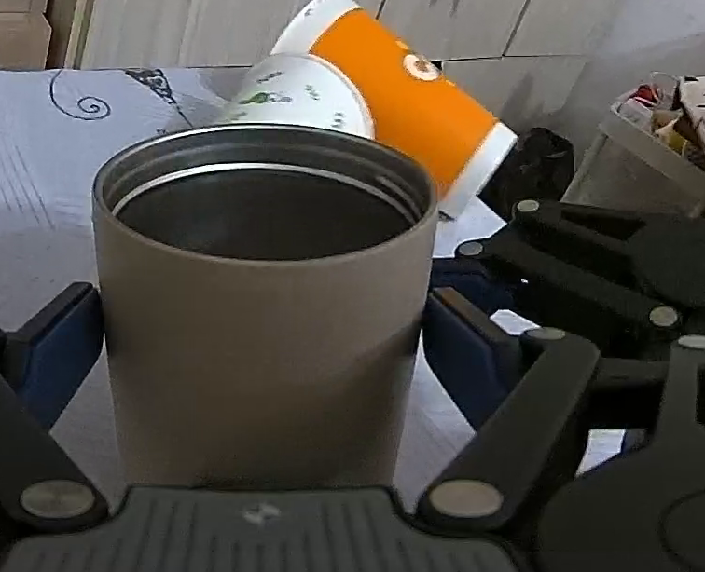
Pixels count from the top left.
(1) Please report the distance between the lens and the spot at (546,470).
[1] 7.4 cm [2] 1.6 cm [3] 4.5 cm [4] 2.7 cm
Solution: 1
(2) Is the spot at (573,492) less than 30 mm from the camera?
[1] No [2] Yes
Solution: 1
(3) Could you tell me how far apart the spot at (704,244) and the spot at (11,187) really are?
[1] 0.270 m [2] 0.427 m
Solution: 1
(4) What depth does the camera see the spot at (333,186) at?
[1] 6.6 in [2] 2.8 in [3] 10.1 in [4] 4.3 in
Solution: 1
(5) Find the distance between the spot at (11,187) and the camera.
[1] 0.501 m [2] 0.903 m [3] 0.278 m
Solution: 3
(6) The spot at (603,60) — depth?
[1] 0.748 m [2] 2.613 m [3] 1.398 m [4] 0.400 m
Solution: 3
